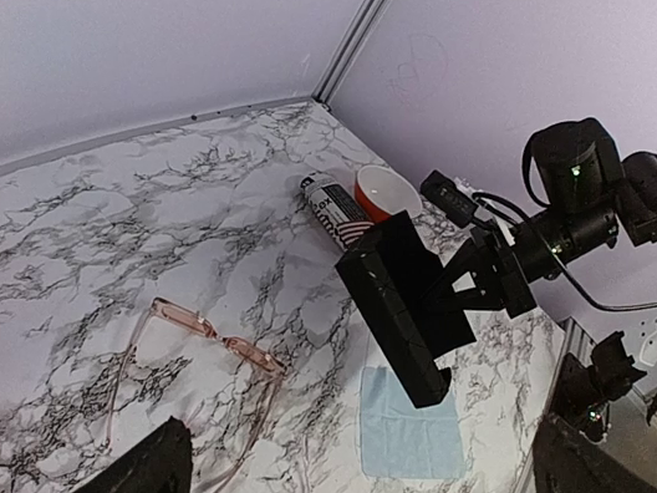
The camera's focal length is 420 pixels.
**Compared with the jaws, is the light blue cloth at 408,441 on the left or the right?**
Right.

**Need depth of the light blue cloth at 408,441 from the camera. Answer in meters.**
0.429 metres.

